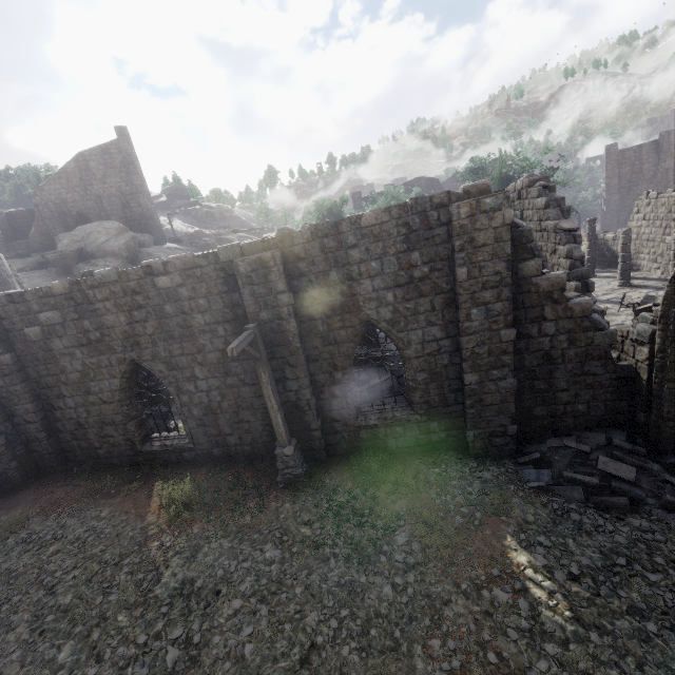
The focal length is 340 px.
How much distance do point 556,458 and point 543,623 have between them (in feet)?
13.2

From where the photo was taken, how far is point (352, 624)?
6.11m

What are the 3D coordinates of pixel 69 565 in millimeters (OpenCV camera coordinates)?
(-6493, 5523, 8164)

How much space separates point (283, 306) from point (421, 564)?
22.1 feet

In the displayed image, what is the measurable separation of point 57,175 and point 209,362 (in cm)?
4032

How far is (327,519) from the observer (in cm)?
842

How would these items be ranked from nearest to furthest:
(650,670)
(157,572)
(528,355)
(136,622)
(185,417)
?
1. (650,670)
2. (136,622)
3. (157,572)
4. (528,355)
5. (185,417)

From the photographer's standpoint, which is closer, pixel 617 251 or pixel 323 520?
pixel 323 520

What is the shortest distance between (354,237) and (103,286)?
7.50m

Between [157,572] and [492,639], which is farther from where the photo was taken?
[157,572]

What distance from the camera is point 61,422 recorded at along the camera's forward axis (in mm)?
11773

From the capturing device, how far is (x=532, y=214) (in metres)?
14.2

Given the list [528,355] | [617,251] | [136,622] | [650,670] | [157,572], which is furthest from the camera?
[617,251]

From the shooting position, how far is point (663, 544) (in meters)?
6.76

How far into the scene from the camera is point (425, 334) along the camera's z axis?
920 centimetres

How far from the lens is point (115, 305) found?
1005cm

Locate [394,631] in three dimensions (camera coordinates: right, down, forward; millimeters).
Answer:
(1009, 5154, 5922)

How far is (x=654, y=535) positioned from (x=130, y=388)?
1421cm

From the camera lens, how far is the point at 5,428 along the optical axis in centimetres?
1145

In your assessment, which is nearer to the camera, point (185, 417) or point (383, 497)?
point (383, 497)

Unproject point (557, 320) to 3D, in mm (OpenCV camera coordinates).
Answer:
(5660, -448, 8688)

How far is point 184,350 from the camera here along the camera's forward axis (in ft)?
33.7

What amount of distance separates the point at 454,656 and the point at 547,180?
618 inches
